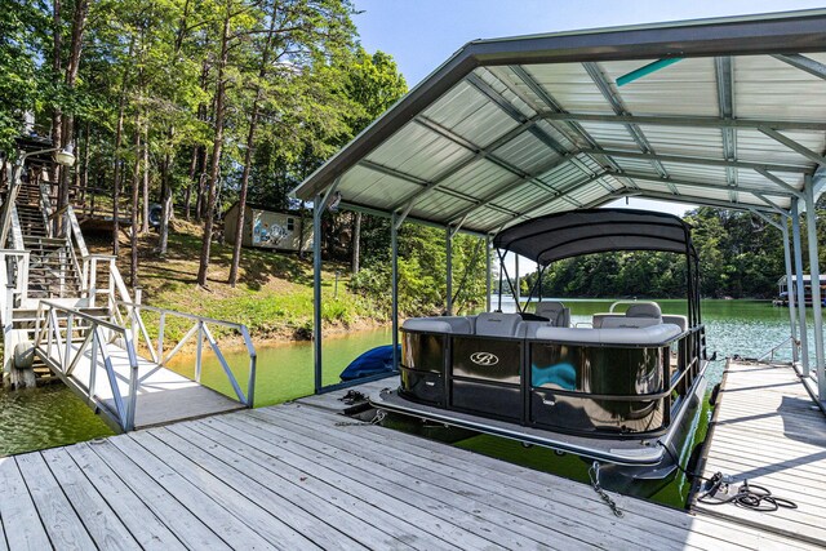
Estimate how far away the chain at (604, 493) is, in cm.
291.0
